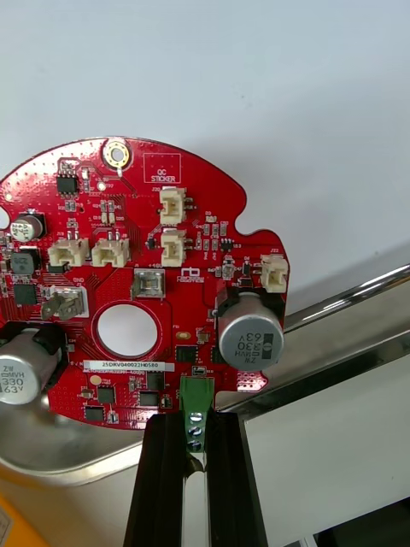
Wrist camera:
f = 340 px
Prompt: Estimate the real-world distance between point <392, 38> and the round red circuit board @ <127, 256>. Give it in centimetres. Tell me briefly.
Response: It comes to 13.4 cm.

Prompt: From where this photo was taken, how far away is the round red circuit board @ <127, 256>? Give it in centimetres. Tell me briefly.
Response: I'd estimate 10.0 cm.

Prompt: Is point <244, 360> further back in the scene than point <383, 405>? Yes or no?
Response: No.

